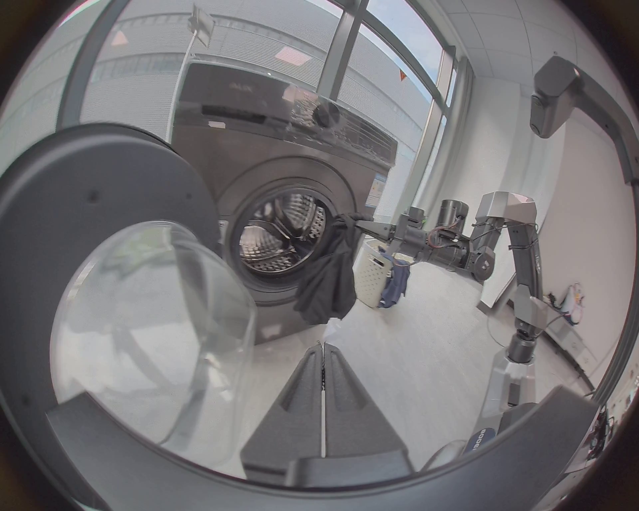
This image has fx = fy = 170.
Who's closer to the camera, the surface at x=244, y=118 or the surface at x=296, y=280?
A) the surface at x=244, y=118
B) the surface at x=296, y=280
A) the surface at x=244, y=118
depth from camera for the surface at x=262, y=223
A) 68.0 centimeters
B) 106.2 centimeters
A) 68.0 centimeters
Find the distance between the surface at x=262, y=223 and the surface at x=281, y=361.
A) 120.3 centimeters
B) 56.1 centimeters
B) 56.1 centimeters
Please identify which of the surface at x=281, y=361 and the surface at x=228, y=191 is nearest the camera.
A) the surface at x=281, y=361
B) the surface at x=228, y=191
B) the surface at x=228, y=191
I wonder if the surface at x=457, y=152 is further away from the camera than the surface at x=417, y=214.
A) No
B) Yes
B) Yes
